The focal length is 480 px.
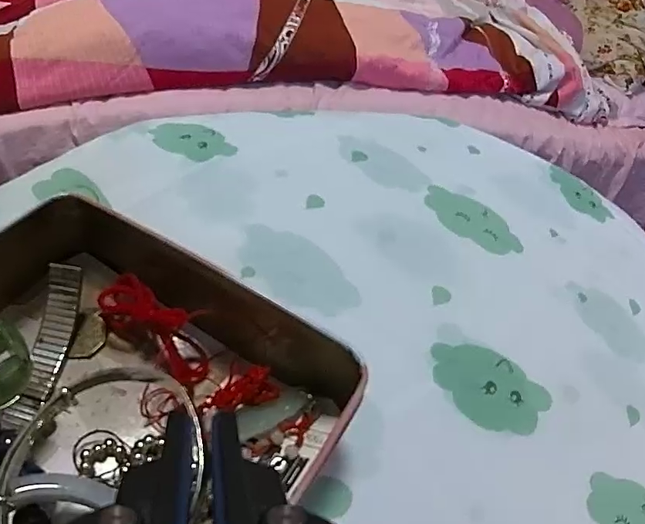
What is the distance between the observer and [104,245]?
19.0cm

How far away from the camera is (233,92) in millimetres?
704

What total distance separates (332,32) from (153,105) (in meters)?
0.34

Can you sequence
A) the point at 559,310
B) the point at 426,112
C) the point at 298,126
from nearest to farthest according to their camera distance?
the point at 559,310 < the point at 298,126 < the point at 426,112

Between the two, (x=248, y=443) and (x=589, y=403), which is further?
(x=589, y=403)

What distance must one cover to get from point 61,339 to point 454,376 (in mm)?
175

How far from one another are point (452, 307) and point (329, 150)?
0.14 meters

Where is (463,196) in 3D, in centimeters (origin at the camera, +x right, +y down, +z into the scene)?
(9.7, -4.5, 31.0)

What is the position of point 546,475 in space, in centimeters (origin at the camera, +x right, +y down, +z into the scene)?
(10.7, 8.9, 18.1)

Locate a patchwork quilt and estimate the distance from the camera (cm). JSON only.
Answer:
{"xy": [211, 27], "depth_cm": 67.0}

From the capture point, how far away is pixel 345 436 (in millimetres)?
180

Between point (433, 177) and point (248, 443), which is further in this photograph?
point (433, 177)

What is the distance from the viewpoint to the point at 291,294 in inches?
8.91

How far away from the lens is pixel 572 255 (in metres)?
0.29

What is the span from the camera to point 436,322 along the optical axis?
0.23 meters

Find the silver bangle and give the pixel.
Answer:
(87, 389)

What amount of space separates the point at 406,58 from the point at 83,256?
30.57 inches

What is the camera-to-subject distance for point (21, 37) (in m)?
0.59

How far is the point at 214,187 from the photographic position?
269 mm
